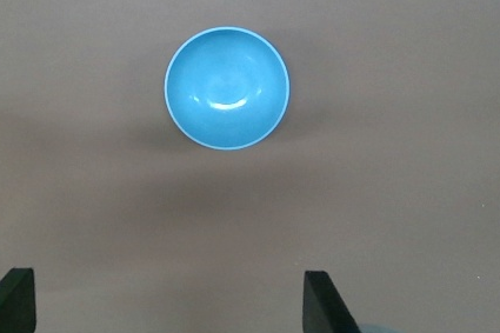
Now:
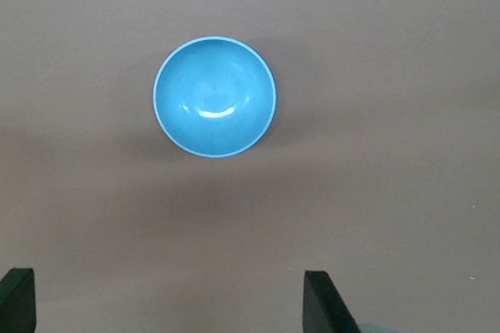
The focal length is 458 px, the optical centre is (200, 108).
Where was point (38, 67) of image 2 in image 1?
[46, 54]
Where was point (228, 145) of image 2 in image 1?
[239, 137]
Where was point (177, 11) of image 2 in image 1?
[189, 0]
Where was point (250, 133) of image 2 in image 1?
[261, 126]
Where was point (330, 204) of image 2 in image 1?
[338, 199]
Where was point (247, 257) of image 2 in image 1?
[254, 251]
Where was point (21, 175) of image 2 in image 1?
[27, 164]
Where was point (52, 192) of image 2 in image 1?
[57, 181]
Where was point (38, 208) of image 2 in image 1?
[43, 197]
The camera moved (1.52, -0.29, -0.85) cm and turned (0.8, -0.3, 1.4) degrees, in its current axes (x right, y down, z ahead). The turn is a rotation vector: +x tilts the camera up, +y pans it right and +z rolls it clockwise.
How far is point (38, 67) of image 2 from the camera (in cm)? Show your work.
Same point in image 1: (46, 54)
Lens distortion: small
Without the rotation = (46, 54) rotated by (-0.8, 0.3, -1.4) degrees = (48, 64)
Disparity in x = 48 − 38 = 10 px
Pixels from centre = 48 − 200 = -152 px
Depth = (focal length × move right − pixels from centre × move ahead) ÷ disparity = (458 × 1.52 − (-152) × (-0.85)) ÷ 10 = (696.16 − 129.2) ÷ 10 = 566.96 ÷ 10 = 56.7 cm
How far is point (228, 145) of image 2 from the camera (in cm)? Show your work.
Same point in image 1: (239, 137)
Lens distortion: small
Without the rotation = (239, 137) rotated by (-0.8, 0.3, -1.4) degrees = (242, 142)
Disparity in x = 242 − 228 = 14 px
Pixels from centre = 242 − 200 = 42 px
Depth = (focal length × move right − pixels from centre × move ahead) ÷ disparity = (458 × 1.52 − 42 × (-0.85)) ÷ 14 = (696.16 − (-35.7)) ÷ 14 = 731.86 ÷ 14 = 52.3 cm
